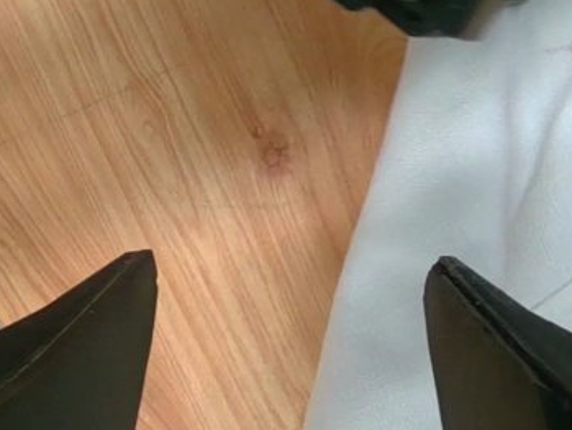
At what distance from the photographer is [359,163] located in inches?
9.20

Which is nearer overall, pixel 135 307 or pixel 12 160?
pixel 135 307

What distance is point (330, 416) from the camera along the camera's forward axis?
0.228 m

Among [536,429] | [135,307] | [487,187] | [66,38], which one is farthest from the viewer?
[66,38]

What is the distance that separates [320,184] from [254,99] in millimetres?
36

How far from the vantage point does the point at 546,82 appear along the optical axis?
21.6 cm

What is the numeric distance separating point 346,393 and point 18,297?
4.65 inches

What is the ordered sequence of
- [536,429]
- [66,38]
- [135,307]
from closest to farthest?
[536,429] < [135,307] < [66,38]

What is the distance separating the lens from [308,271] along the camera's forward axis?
9.40 inches

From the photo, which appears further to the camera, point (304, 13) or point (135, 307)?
point (304, 13)

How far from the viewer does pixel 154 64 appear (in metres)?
0.236

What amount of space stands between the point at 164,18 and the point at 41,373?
171 millimetres

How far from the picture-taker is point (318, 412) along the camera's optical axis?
23.1 centimetres

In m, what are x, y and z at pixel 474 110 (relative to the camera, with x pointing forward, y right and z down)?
(0.215, 0.058, -0.032)

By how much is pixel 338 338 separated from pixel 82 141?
0.357ft

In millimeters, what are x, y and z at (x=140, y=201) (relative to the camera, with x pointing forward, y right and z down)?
(241, -50, -5)

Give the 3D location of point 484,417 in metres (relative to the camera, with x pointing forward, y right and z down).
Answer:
(0.101, 0.028, 0.029)

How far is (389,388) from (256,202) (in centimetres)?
7.4

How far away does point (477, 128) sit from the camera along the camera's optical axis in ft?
0.702

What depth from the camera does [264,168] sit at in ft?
0.776

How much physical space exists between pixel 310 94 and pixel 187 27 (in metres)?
0.047

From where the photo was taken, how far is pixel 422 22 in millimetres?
126
